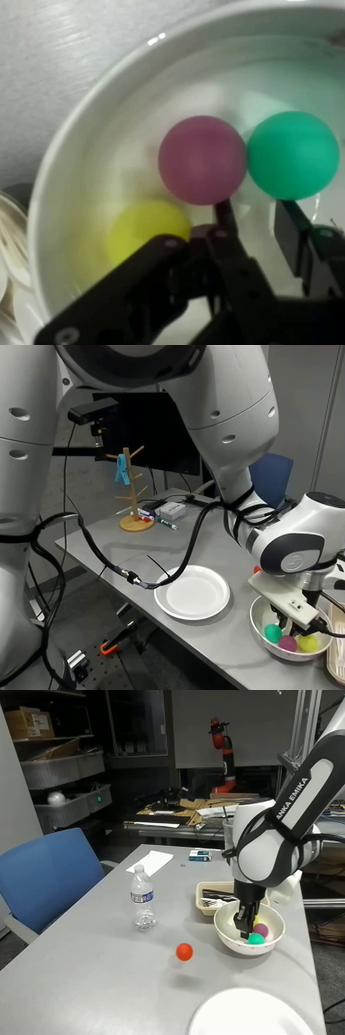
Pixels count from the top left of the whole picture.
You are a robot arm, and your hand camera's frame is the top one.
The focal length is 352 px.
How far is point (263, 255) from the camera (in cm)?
19.3
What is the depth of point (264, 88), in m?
0.160
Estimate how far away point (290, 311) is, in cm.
9.0
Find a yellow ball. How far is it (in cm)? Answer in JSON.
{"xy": [148, 224], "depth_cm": 15.6}
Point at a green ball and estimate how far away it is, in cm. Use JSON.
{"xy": [292, 156], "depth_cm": 14.4}
